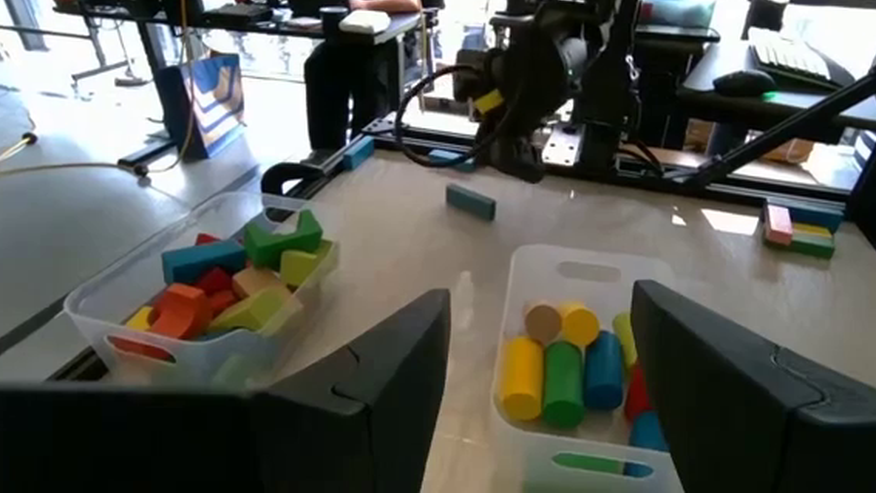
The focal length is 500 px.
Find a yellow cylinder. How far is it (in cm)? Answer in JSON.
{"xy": [522, 376], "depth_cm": 37.5}
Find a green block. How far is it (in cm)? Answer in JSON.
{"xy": [264, 244], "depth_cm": 42.6}
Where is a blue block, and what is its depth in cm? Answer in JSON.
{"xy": [186, 261], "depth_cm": 41.3}
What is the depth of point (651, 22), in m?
0.999
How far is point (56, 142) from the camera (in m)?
2.868
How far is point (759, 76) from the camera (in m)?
0.937
